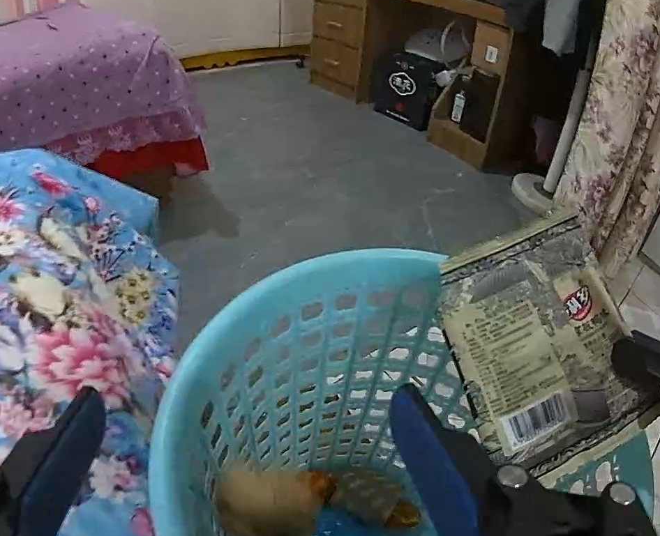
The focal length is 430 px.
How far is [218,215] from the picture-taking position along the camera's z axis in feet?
3.760

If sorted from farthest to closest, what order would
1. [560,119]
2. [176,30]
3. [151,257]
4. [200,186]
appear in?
[176,30], [560,119], [200,186], [151,257]

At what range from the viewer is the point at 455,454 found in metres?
0.080

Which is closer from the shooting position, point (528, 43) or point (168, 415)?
point (168, 415)

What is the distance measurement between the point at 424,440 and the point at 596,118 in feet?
3.578

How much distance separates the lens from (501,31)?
1.248 meters

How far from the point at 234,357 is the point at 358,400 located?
14.9cm

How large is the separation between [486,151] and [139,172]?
3.986 ft

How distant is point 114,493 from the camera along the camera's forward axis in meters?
0.137

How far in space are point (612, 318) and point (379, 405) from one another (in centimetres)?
20.2

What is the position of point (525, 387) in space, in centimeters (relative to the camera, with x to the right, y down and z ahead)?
(9.2, 5.4, 18.0)

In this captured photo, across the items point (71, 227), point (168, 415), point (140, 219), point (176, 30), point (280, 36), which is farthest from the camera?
point (280, 36)

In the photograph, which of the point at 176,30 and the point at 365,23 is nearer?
the point at 365,23

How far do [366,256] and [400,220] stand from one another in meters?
0.998

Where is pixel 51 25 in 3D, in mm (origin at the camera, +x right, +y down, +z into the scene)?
(-894, -845, 1059)

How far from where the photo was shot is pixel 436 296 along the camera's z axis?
0.271 meters

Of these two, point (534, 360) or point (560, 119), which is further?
point (560, 119)

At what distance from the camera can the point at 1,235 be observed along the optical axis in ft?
0.764

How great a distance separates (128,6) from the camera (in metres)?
1.753

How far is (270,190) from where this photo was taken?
4.188 feet

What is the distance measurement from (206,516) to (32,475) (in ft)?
0.380

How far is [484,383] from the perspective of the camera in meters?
0.187

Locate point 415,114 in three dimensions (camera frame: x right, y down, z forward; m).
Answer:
(0.390, -0.656, 1.765)
